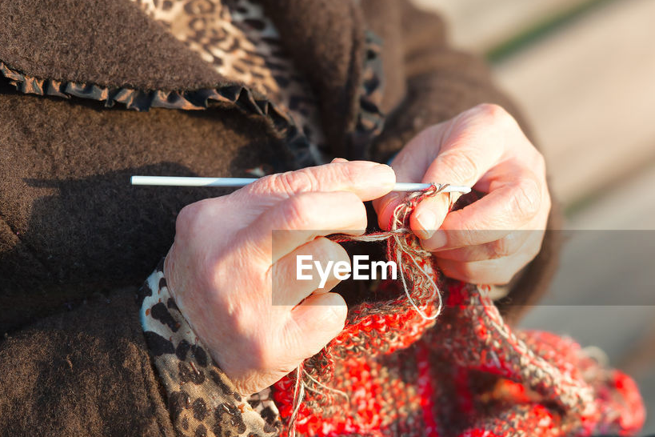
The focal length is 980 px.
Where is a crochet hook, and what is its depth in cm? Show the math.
Location: (247, 182)
Endpoints: (131, 178), (469, 187)
Span in pixels = √((469 − 131)² + (187 − 178)²) = 338 px
Real span ≈ 14.0 cm
Depth = focal length × real span ÷ span in pixels = 980 × 14.0 ÷ 338 = 40.6 cm
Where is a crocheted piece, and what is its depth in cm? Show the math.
Location: (442, 405)
Endpoints: (279, 410), (636, 392)
Span in pixels = √((636 − 279)² + (410 − 392)²) = 357 px
Real span ≈ 16.2 cm
Depth = focal length × real span ÷ span in pixels = 980 × 16.2 ÷ 357 = 44.5 cm
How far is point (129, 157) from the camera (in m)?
0.423
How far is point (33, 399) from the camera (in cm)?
38.3
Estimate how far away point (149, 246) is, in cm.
42.9
